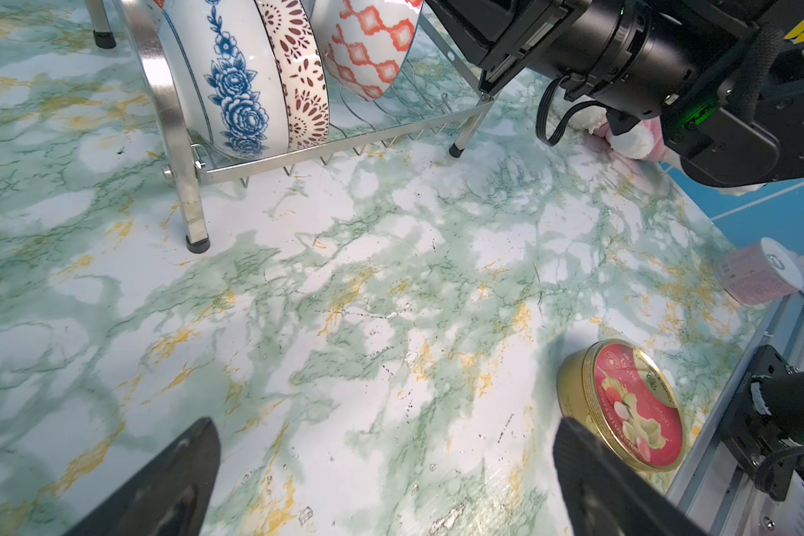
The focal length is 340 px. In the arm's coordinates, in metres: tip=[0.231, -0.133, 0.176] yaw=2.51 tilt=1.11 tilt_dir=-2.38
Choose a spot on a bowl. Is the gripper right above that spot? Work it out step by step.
Bowl: pixel (283, 16)
Going straight down, the gripper lands at: (294, 472)
Gap right in the picture ≈ -0.058 m
Gap up in the picture ≈ 0.208 m
Picture right, in the arm's axes = (cos(yaw), sin(yaw)) = (cos(2.51), sin(2.51)) = (-0.807, 0.590)
Picture up, in the arm's axes = (-sin(yaw), cos(yaw)) = (-0.590, -0.807)
Move = gap right × picture right + gap up × picture up = -0.058 × (-0.807, 0.590) + 0.208 × (-0.590, -0.807) = (-0.076, -0.202) m
Target = tip + move = (0.231, -0.133) + (-0.076, -0.202) = (0.155, -0.335) m
Distance to move = √((-0.076)² + (-0.202)²) = 0.216 m
Lined up (within 0.02 m)? 0.216 ≥ 0.02, so no
